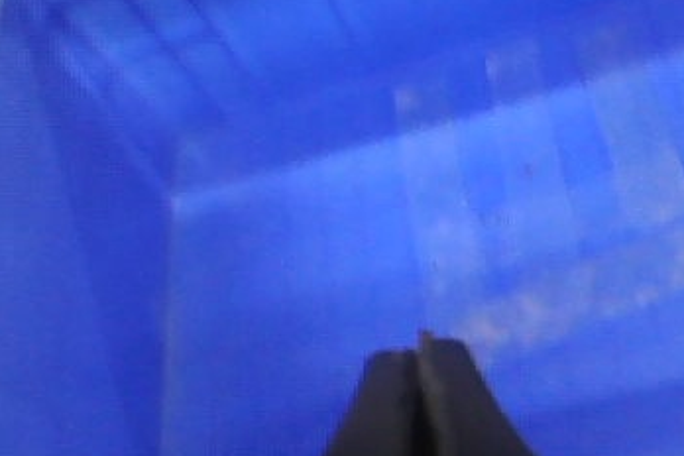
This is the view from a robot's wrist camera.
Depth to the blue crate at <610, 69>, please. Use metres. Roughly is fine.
0.51 meters

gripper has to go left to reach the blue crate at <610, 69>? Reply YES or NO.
NO

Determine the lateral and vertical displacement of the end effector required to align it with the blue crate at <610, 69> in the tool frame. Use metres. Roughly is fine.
right: 0.11 meters, then down: 0.07 meters

